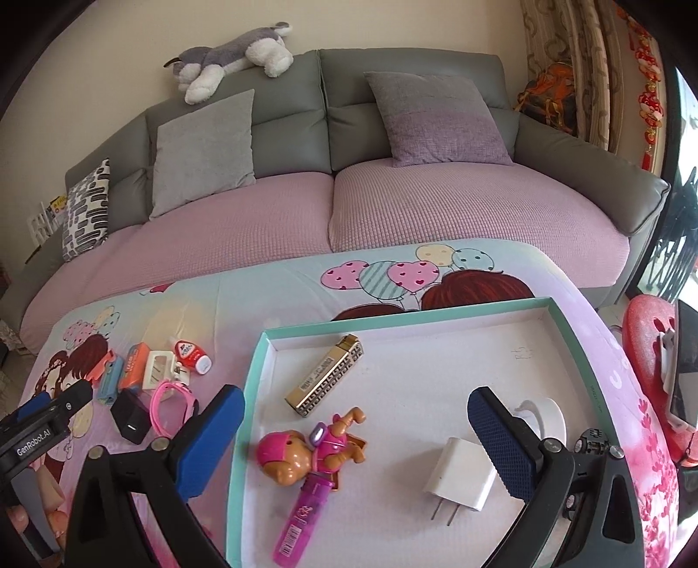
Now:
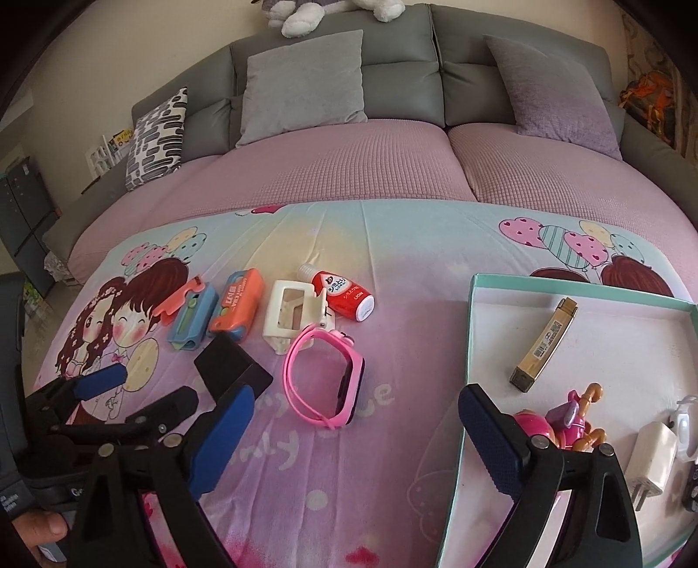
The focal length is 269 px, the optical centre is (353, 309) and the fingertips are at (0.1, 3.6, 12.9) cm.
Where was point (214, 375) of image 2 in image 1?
[120, 417]
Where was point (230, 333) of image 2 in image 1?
[128, 389]
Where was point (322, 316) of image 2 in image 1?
[174, 373]
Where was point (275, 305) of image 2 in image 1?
[148, 368]
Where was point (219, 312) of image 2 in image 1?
[123, 375]
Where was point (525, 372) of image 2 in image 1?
[290, 402]
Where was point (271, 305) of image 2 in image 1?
[146, 368]
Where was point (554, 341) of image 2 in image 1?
[322, 374]
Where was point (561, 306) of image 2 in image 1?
[340, 343]
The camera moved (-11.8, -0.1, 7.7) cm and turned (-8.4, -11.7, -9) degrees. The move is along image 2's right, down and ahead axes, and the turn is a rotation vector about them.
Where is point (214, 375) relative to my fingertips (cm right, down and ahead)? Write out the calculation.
Same point in image 1: (120, 417)
Lens distortion: too large to triangulate
Depth by eye ≈ 16.7 cm
Right of the camera ≈ -9.8 cm
Down from the camera ≈ 4.7 cm
Offset = (right, down, depth) - fingertips = (-9.8, 4.7, 16.7) - (0.1, 3.6, 12.9) = (-9.9, 1.1, 3.8) cm
Between the fingers? no
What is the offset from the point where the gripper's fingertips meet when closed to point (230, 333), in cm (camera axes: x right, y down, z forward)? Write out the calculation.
Same point in image 1: (128, 389)
Lens distortion: too large to triangulate
Depth by eye ≈ 19.9 cm
Right of the camera ≈ -9.9 cm
Down from the camera ≈ 2.0 cm
Offset = (right, down, depth) - fingertips = (-9.9, 2.0, 19.9) - (0.1, 3.6, 12.9) = (-10.0, -1.6, 7.0) cm
Between the fingers? no
